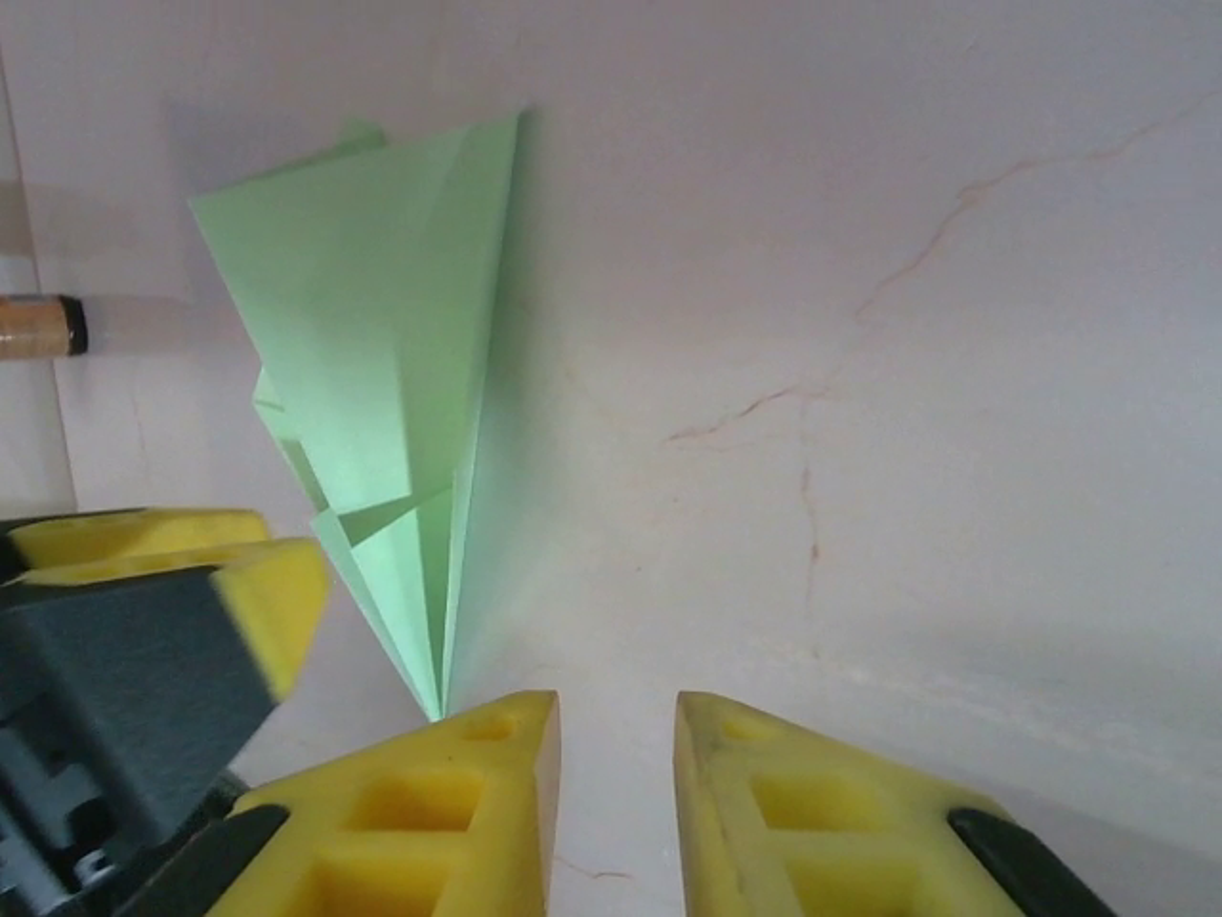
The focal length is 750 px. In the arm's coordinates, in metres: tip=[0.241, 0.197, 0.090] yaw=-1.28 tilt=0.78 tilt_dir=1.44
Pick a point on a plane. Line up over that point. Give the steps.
Plane: pixel (392, 383)
Where the gripper would land: (882, 572)
Offset right in the image ≈ -0.139 m
Offset up in the image ≈ 0.032 m
Image right, in the arm's axes = (cos(yaw), sin(yaw)) = (cos(-1.28), sin(-1.28)) = (0.287, -0.958)
Image up, in the arm's axes = (-sin(yaw), cos(yaw)) = (0.958, 0.287)
Move = offset right × image right + offset up × image up = -0.139 × (0.287, -0.958) + 0.032 × (0.958, 0.287) = (-0.009, 0.142) m
Goal = tip + move = (0.241, 0.197) + (-0.009, 0.142) = (0.232, 0.339) m
Length of the move = √((-0.009)² + 0.142²) = 0.142 m
Already lined up (within 0.02 m)? 0.142 ≥ 0.02, so no
